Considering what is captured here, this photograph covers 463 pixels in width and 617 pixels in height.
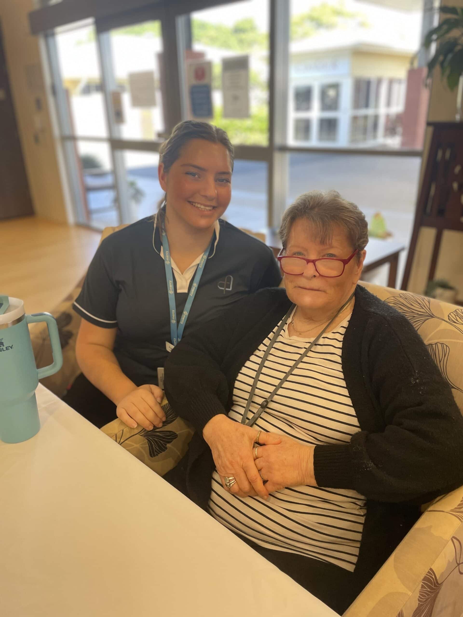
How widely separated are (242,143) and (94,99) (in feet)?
8.49

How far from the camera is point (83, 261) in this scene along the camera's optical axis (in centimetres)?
480

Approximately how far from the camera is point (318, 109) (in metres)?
3.49

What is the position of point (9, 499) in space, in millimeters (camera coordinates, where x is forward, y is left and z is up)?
(781, 384, -330)

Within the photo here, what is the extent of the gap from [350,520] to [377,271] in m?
2.08

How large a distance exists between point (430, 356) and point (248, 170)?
10.6ft

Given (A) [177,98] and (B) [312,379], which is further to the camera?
(A) [177,98]

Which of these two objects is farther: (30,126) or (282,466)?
(30,126)

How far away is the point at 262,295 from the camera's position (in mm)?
1287

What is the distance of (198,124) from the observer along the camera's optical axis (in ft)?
4.22

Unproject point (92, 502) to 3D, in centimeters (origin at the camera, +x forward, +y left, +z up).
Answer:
(77, 24, -33)

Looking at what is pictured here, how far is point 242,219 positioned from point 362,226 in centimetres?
314

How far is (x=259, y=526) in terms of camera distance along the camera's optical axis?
1.05 m

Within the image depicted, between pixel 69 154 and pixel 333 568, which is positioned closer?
pixel 333 568

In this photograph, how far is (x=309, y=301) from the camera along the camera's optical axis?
1068mm

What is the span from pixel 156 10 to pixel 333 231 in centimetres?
414

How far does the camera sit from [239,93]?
3705 mm

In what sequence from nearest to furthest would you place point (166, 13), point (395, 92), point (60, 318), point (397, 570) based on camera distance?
point (397, 570), point (60, 318), point (395, 92), point (166, 13)

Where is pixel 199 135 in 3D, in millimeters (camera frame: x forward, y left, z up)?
(1275, 90, 490)

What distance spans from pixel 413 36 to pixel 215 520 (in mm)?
3180

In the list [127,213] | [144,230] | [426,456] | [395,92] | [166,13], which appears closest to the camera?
[426,456]

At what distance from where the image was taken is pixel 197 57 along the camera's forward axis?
3.98 metres

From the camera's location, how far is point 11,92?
20.7ft
